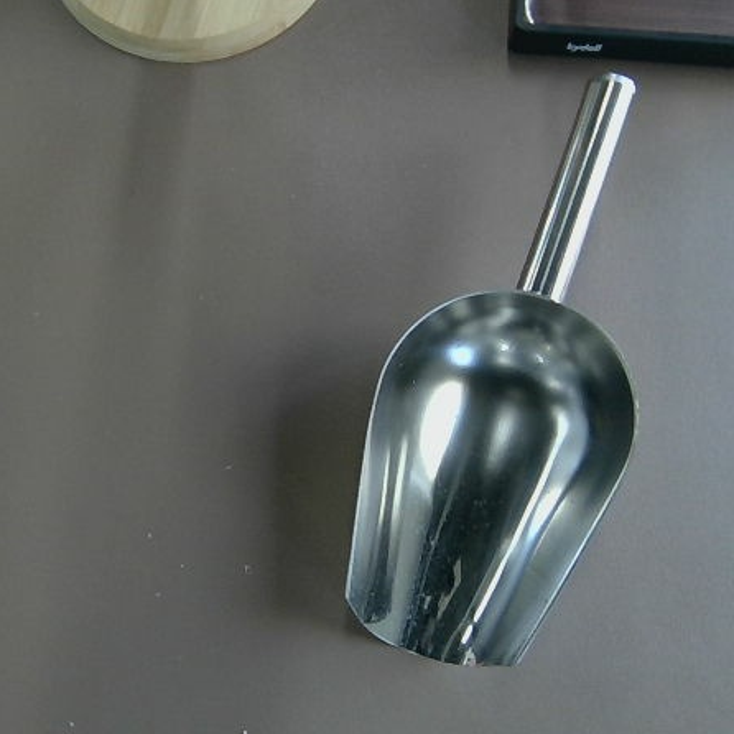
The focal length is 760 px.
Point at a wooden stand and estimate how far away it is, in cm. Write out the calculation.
Location: (163, 15)
Opposite edges: (76, 16), (300, 16)
Span in pixels = 300 - 76 = 224 px
Physical span ≈ 10.9 cm
Distance from the camera = focal length * physical span / span in pixels = 760 * 10.9 / 224 = 37.0 cm
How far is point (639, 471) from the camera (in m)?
0.318
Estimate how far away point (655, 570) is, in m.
0.309
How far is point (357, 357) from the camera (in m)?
0.335
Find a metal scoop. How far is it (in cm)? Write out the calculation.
Location: (504, 418)
Opposite edges: (404, 336), (632, 393)
Span in pixels = sqrt((632 - 404)^2 + (393 - 336)^2) = 235 px
Physical span ≈ 8.6 cm
Distance from the camera = focal length * physical span / span in pixels = 760 * 8.6 / 235 = 27.8 cm
